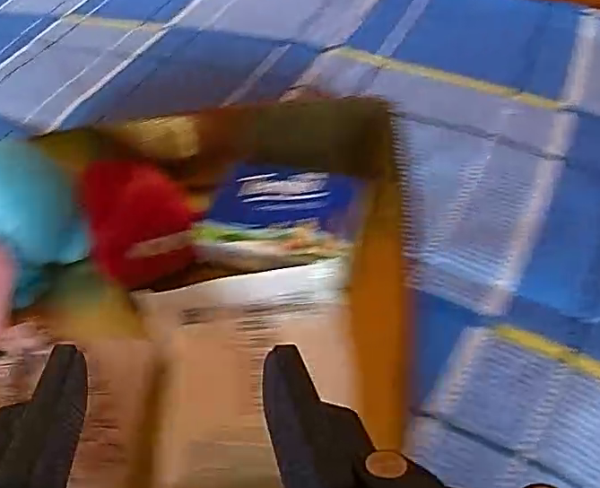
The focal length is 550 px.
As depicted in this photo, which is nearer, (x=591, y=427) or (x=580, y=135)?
(x=591, y=427)

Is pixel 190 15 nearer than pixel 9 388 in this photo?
No

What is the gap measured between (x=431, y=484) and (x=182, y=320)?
17.6 centimetres

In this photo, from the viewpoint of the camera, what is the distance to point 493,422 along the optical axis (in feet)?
0.663

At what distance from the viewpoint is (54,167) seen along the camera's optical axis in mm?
271

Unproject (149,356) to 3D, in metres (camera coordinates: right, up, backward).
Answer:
(-0.063, -0.049, -0.227)

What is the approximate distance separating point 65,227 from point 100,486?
0.142 meters

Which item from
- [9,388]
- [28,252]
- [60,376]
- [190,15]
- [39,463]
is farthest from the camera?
[190,15]

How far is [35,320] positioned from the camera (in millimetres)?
269

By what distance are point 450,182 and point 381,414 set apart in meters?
0.133

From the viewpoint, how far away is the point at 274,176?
0.268 meters

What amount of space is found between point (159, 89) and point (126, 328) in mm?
213

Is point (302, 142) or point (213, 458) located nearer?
point (213, 458)

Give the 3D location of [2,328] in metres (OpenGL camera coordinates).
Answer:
(-0.150, -0.046, -0.251)

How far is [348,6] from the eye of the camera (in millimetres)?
410

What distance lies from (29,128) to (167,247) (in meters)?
0.231

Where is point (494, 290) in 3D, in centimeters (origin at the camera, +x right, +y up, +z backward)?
(8.9, -2.1, -23.9)

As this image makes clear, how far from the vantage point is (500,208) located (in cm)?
26.5

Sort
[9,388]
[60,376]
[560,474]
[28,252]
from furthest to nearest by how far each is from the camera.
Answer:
[28,252], [9,388], [560,474], [60,376]

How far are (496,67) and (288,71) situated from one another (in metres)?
0.145

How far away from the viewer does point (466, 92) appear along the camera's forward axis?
323mm

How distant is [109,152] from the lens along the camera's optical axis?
303 mm

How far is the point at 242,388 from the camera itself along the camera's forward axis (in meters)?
0.204
